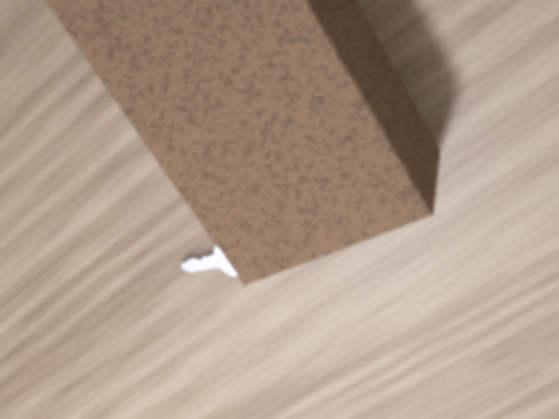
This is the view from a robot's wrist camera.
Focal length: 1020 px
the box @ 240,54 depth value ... 39.6 centimeters.
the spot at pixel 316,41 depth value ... 38.7 centimeters.
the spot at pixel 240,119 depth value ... 41.2 centimeters.
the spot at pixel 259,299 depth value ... 53.4 centimeters.
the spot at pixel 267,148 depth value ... 41.7 centimeters.
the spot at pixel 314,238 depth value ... 43.7 centimeters.
